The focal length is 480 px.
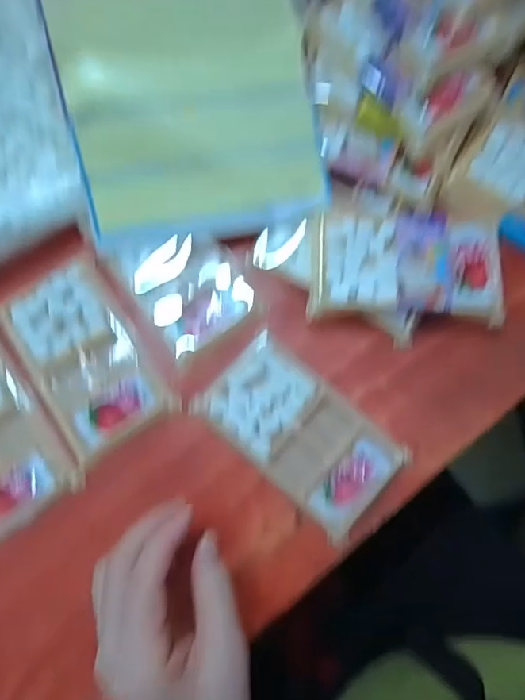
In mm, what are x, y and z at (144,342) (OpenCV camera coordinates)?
(-85, -5, 348)

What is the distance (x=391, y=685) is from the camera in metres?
0.363

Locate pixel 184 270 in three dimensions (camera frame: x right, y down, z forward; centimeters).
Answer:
(-5.8, -6.0, 35.9)

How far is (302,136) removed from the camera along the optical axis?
0.356m

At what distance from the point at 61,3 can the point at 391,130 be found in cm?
23.6

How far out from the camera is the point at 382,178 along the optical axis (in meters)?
0.358

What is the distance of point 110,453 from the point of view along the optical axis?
334 millimetres

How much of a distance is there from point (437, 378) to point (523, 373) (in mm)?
60

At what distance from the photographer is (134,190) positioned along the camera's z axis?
353 millimetres

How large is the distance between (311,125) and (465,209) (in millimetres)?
130

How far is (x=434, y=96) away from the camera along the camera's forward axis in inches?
13.27

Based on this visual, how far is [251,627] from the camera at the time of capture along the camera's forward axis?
0.315 metres

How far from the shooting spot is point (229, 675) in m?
0.239

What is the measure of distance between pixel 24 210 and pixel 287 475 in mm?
262

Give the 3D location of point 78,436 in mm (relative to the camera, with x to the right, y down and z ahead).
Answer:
(-128, 60, 334)

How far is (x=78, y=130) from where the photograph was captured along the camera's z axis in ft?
1.093

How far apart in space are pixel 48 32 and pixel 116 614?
354 mm

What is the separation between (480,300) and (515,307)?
0.133ft
